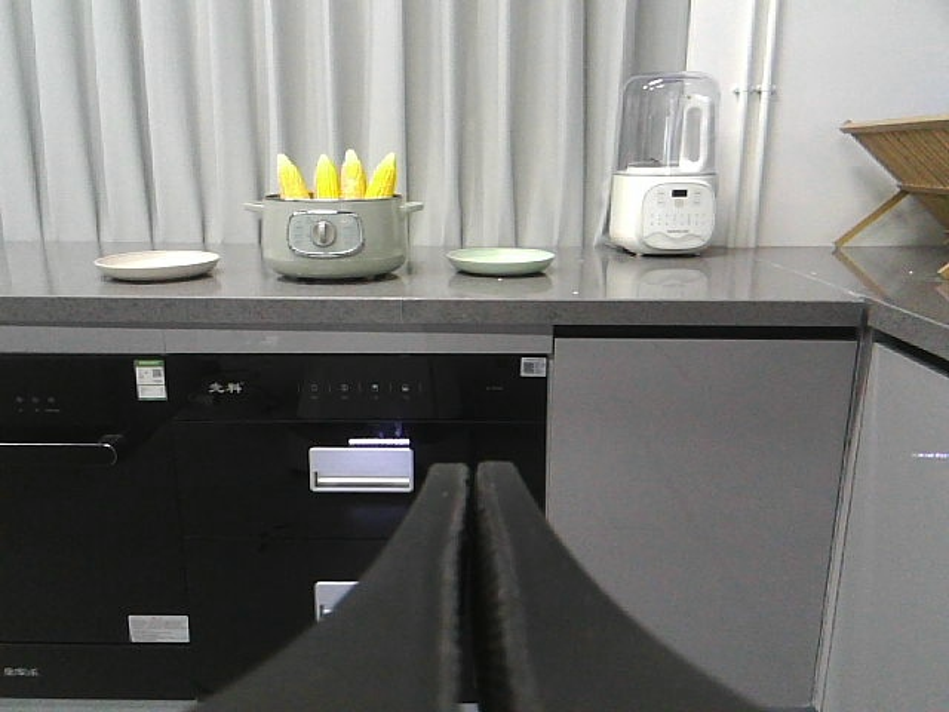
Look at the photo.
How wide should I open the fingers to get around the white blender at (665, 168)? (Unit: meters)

0.208 m

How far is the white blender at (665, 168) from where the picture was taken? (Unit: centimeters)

152.1 cm

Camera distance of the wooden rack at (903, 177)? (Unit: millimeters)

1574 mm

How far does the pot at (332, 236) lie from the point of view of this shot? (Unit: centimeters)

125.2 cm

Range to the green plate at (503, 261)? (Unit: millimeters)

1337 mm

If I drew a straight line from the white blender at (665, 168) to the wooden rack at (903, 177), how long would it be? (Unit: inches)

20.4 in

